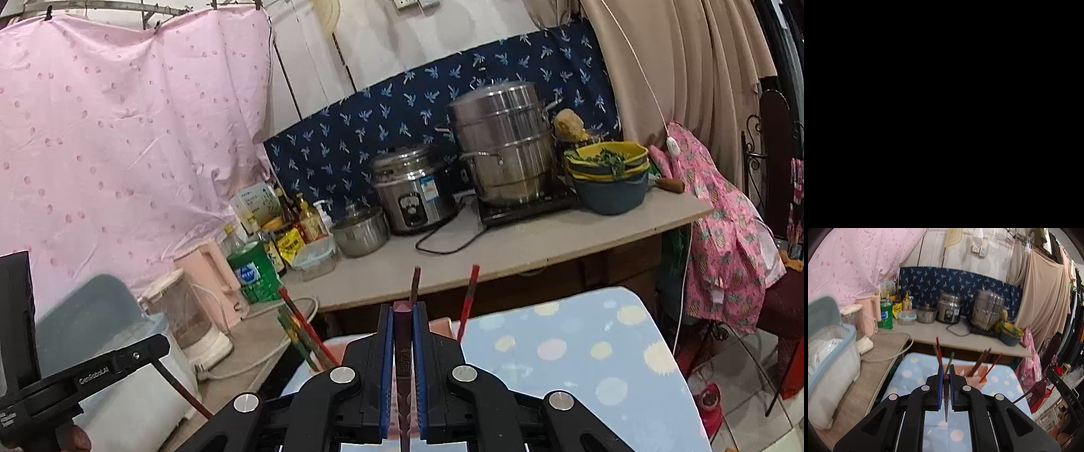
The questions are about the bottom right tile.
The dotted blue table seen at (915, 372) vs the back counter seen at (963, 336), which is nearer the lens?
Closer: the dotted blue table
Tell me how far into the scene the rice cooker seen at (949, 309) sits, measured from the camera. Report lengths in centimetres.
It's about 86.8 cm away.
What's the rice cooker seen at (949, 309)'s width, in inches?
Roughly 8.3 in.
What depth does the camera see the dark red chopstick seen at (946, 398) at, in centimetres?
Close to 11.5 cm.
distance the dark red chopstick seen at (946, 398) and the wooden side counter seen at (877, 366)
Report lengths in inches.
I'd say 15.7 in.
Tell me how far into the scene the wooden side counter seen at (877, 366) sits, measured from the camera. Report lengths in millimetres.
377 mm, roughly.
